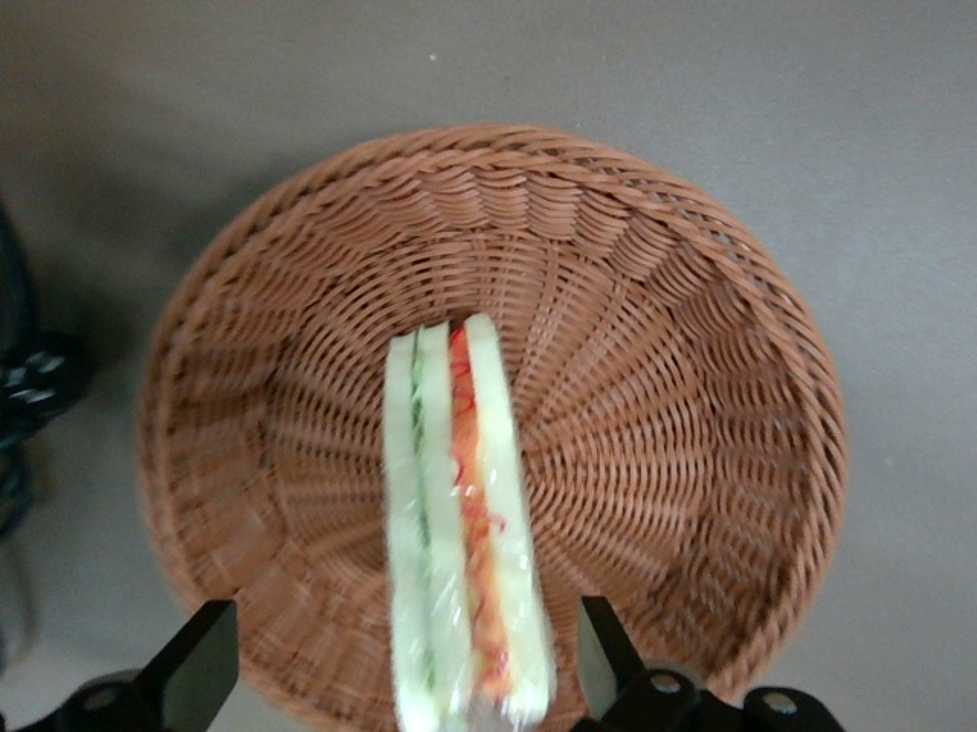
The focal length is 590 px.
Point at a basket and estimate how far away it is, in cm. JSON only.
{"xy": [677, 397], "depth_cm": 26.6}
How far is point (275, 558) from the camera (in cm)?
29.2
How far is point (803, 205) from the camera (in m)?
0.259
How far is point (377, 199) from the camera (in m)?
0.226
